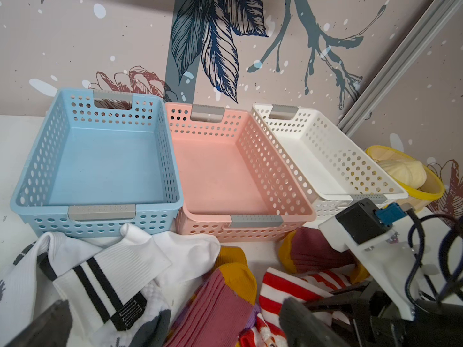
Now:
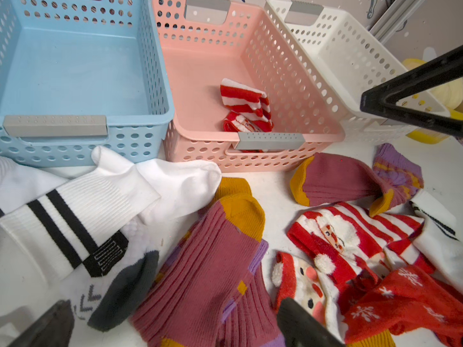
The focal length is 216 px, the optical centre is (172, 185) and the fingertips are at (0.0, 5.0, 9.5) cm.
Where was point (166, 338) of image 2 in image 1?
out of view
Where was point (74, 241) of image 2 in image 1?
[105, 300]
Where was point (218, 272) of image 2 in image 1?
[219, 331]
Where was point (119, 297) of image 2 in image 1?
out of view
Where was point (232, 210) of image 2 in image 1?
[230, 277]
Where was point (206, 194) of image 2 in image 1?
[208, 261]
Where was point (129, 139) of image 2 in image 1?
[149, 218]
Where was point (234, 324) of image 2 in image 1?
out of view
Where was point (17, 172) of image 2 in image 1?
[67, 243]
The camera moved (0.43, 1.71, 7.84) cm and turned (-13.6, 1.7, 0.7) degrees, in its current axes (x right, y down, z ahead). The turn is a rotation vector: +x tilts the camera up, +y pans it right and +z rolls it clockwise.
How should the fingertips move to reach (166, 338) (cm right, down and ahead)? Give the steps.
Same point in image 1: out of view, so can't triangulate
Estimated depth ≈ 17.5 cm
Right of the camera ≈ -0.5 cm
Down from the camera ≈ 11.6 cm
Offset = (right, down, depth) - fingertips = (-0.5, 11.6, 17.5) - (0.0, 5.0, 9.5) = (-0.5, 6.6, 8.0) cm
Would closing now pinch that exact spot? no
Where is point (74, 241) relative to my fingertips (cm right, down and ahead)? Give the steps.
Same point in image 1: (105, 300)
Lens distortion: small
Without the rotation = (105, 300) rotated by (13.6, -1.7, -0.7) degrees = (105, 242)
Shift in x = 105 - 74 = 31 px
Pixels from centre = 105 - 172 = -67 px
Depth = (focal length * move right - pixels from centre * move ahead) / shift = (216 * 0.43 - (-67) * 7.84) / 31 = (92.88 - (-525.28)) / 31 = 618.16 / 31 = 19.9 cm
Right of the camera ≈ -9.0 cm
Down from the camera ≈ 4.8 cm
Offset = (right, down, depth) - fingertips = (-9.0, 4.8, 19.9) - (0.0, 5.0, 9.5) = (-9.0, -0.2, 10.4) cm
Would closing now pinch that exact spot? no
